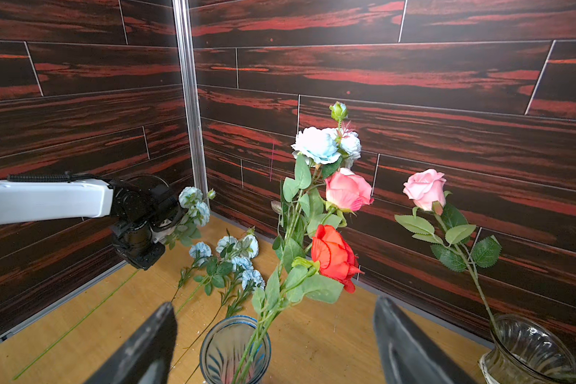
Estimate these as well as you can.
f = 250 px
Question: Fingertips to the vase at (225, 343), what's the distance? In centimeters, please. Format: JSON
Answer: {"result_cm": 35.9}

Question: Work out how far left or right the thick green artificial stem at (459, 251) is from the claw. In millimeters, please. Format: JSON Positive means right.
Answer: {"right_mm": 294}

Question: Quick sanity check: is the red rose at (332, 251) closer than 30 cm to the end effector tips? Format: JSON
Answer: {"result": true}

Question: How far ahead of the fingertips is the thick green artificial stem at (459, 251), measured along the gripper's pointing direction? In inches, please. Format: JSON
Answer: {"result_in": 9.1}

